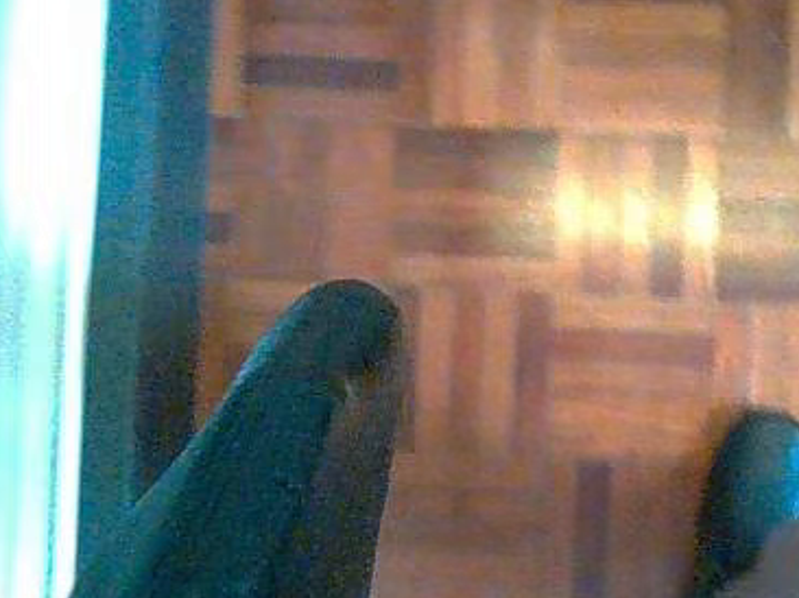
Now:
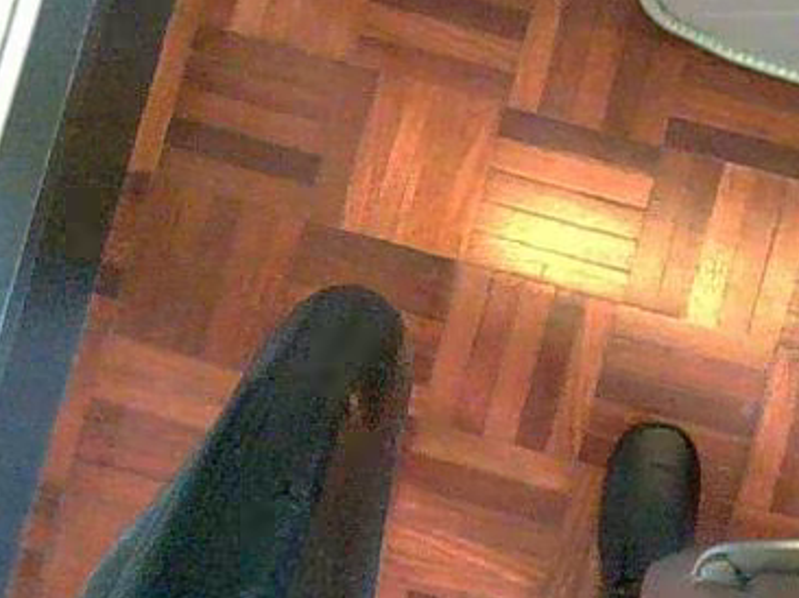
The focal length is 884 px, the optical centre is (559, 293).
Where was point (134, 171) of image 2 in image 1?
[217, 115]
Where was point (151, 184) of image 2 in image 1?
[236, 124]
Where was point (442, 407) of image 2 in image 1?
[571, 278]
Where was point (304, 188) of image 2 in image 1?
[385, 95]
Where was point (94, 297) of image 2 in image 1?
[207, 247]
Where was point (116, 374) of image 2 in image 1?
[250, 315]
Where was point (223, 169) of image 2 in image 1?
[303, 94]
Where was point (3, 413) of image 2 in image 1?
[147, 367]
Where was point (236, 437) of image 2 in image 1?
on the gripper
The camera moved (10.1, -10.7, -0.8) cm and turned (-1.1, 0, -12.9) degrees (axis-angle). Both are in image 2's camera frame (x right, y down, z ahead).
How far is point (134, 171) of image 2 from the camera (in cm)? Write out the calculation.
Same point in image 1: (217, 115)
Lens distortion: small
Without the rotation = (217, 115) rotated by (1.1, 0, 12.9) degrees = (266, 25)
Parallax in y = 25 - 171 = -146 px
Pixels from centre = 25 - 293 = -268 px
Depth = (focal length * move down - pixels from centre * move ahead) / parallax = (884 * (-10.7) - (-268) * (-0.8)) / (-146) = (-9458.8 - 214.4) / (-146) = -9673.2 / (-146) = 66.3 cm
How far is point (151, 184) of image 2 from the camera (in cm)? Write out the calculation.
Same point in image 1: (236, 124)
Lens distortion: small
Without the rotation = (236, 124) rotated by (1.1, 0, 12.9) degrees = (283, 38)
Parallax in y = 38 - 184 = -146 px
Pixels from centre = 38 - 293 = -255 px
Depth = (focal length * move down - pixels from centre * move ahead) / parallax = (884 * (-10.7) - (-255) * (-0.8)) / (-146) = (-9458.8 - 204) / (-146) = -9662.8 / (-146) = 66.2 cm
